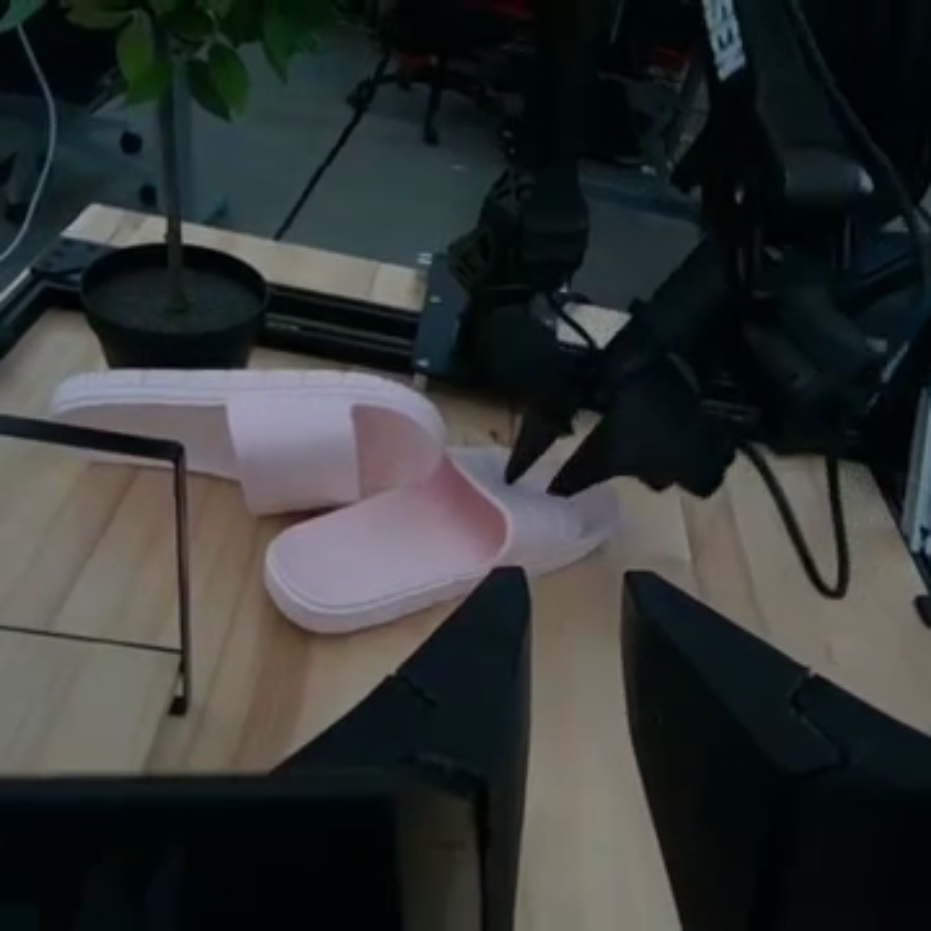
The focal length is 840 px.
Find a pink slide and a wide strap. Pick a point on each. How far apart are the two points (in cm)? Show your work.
Pink slide: at (394, 554), depth ≈ 52.2 cm
Wide strap: at (290, 430), depth ≈ 49.6 cm
Gap in the image plane ≈ 9.5 cm
Depth gap = 52.2 - 49.6 = 2.6 cm
Straight-line distance = √(gap in the image plane² + depth gap²) = √(9.5² + 2.6²) = 9.8 cm
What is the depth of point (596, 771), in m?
0.470
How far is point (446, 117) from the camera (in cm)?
389.3
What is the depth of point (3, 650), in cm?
41.0
